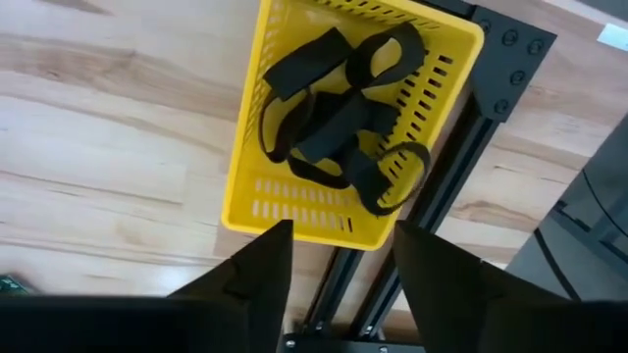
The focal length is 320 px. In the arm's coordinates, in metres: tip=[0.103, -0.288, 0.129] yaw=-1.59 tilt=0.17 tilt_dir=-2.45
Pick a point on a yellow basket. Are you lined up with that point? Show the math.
Yellow basket: pixel (269, 196)
Where the gripper would land: (311, 126)
Gap right in the picture ~ -0.030 m
Gap up in the picture ~ -0.056 m
Picture right, in the arm's axes = (cos(yaw), sin(yaw)) = (cos(-1.59), sin(-1.59)) = (-0.019, -1.000)
Picture up, in the arm's axes = (-sin(yaw), cos(yaw)) = (1.000, -0.019)
Move = gap right * picture right + gap up * picture up = -0.030 * (-0.019, -1.000) + (-0.056) * (1.000, -0.019) = (-0.055, 0.031) m
Goal = tip + move = (0.103, -0.288) + (-0.055, 0.031) = (0.048, -0.257) m
Length of the move = sqrt((-0.055)**2 + 0.031**2) = 0.063 m
Lined up (within 0.02 m)? 0.063 >= 0.02, so no
